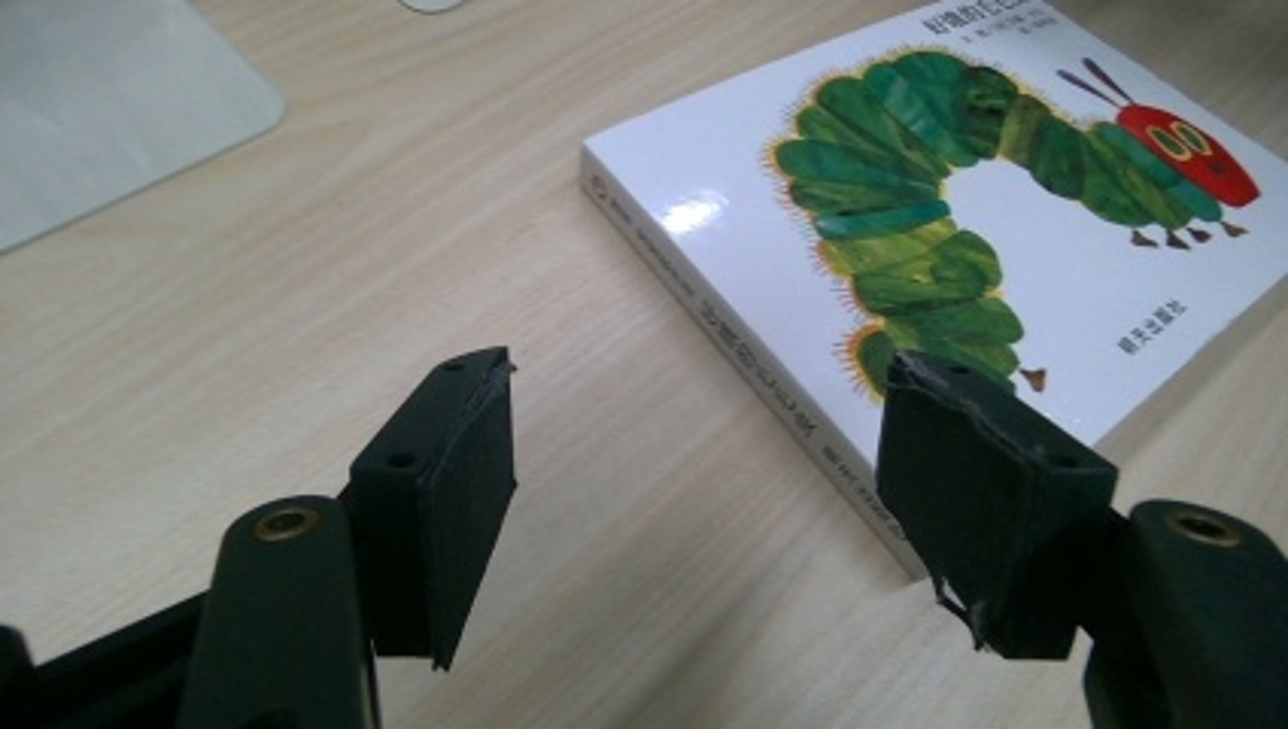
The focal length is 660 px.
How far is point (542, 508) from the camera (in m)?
0.130
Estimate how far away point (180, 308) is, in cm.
14.8
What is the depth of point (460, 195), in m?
0.172
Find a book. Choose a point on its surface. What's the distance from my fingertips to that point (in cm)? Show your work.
Where the fingertips would meet: pixel (704, 402), depth ≈ 11.2 cm
Book: pixel (949, 189), depth ≈ 16.8 cm
Ahead = object depth - fingertip depth = 16.8 - 11.2 = 5.6 cm
Right of the fingertips ≈ 6.9 cm
Down from the fingertips ≈ -5.1 cm
Straight-line distance = √(ahead² + right² + down²) = √(5.6² + 6.9² + (-5.1)²) = 10.2 cm
